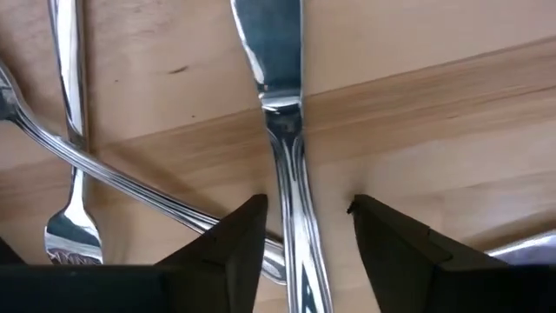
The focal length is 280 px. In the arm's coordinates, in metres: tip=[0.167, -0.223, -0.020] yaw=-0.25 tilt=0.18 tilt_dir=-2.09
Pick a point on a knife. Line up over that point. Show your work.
Knife: at (269, 59)
Going straight down, the gripper lands at: (306, 208)
Gap right in the picture ≈ -0.012 m
Gap up in the picture ≈ 0.058 m
Picture right, in the arm's axes = (cos(yaw), sin(yaw)) = (cos(-0.25), sin(-0.25)) = (0.969, -0.247)
Picture up, in the arm's axes = (-sin(yaw), cos(yaw)) = (0.247, 0.969)
Move = gap right · picture right + gap up · picture up = -0.012 · (0.969, -0.247) + 0.058 · (0.247, 0.969) = (0.003, 0.059) m
Target = tip + move = (0.167, -0.223) + (0.003, 0.059) = (0.170, -0.164) m
Distance to move = √(0.003² + 0.059²) = 0.059 m
Lined up to begin with (within 0.02 m)? 0.059 ≥ 0.02, so no
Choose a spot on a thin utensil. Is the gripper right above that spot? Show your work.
Thin utensil: at (16, 113)
Going straight down, the gripper lands at: (306, 208)
Gap right in the picture ≈ -0.087 m
Gap up in the picture ≈ 0.043 m
Picture right, in the arm's axes = (cos(yaw), sin(yaw)) = (cos(-0.25), sin(-0.25)) = (0.969, -0.247)
Picture up, in the arm's axes = (-sin(yaw), cos(yaw)) = (0.247, 0.969)
Move = gap right · picture right + gap up · picture up = -0.087 · (0.969, -0.247) + 0.043 · (0.247, 0.969) = (-0.074, 0.063) m
Target = tip + move = (0.167, -0.223) + (-0.074, 0.063) = (0.093, -0.160) m
Distance to move = √((-0.074)² + 0.063²) = 0.097 m
Lined up (within 0.02 m)? 0.097 ≥ 0.02, so no
